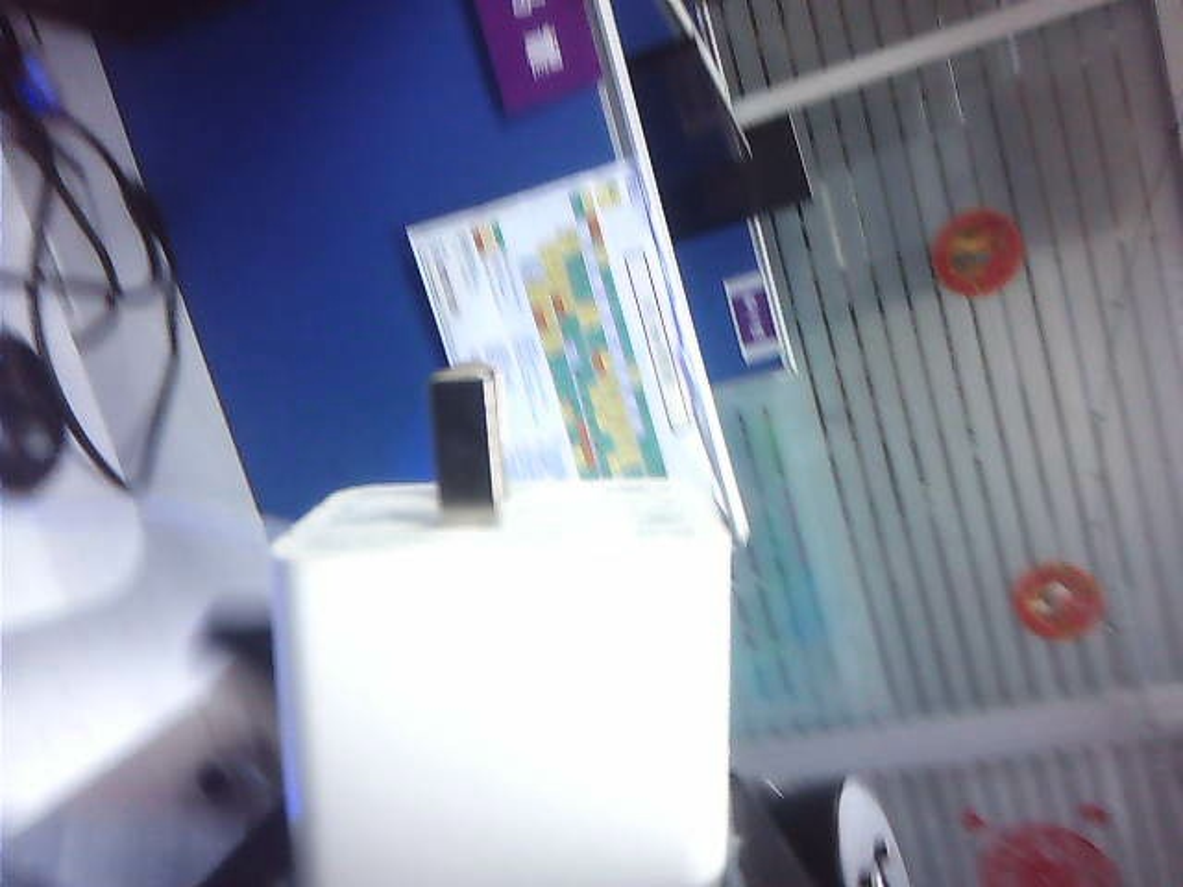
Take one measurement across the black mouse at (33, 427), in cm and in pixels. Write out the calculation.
True size ≈ 8.9 cm
Edge pixels: (33, 352), (33, 488)
Size in the image = 488 - 352 = 136 px
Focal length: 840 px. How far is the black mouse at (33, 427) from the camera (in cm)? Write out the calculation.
Depth = focal length · true size / size in the image = 840 · 8.9 / 136 = 55.0 cm
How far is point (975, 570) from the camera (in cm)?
157.4
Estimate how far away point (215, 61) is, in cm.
65.9
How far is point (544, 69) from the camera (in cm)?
62.7
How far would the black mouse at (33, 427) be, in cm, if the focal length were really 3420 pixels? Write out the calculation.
Depth = focal length · true size / size in the image = 3420 · 8.9 / 136 = 223.8 cm
